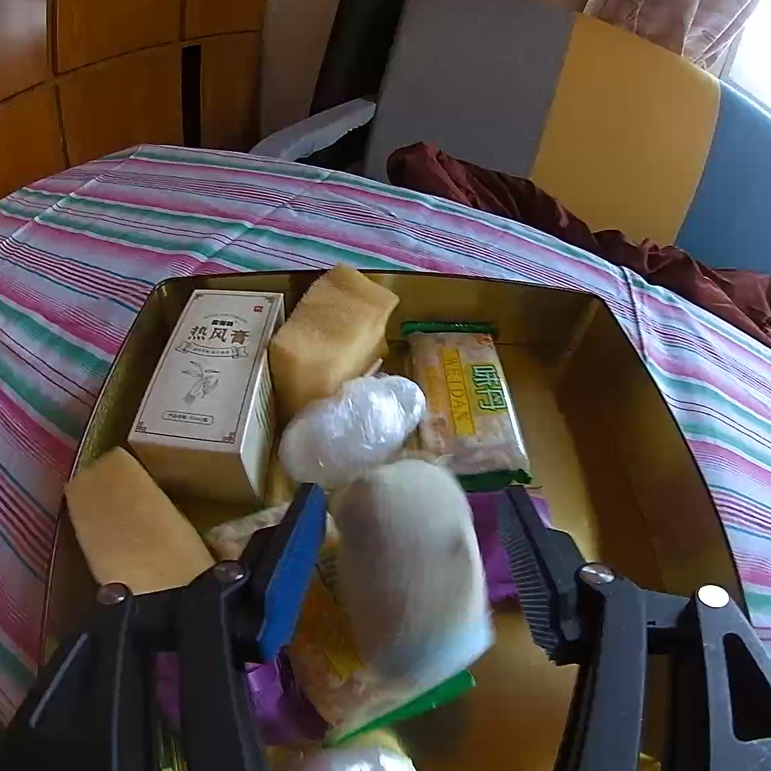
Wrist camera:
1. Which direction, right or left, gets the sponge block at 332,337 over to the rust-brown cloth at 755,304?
right
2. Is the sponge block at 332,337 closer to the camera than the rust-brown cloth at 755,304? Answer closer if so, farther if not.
closer
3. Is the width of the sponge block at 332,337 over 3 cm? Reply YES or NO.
YES
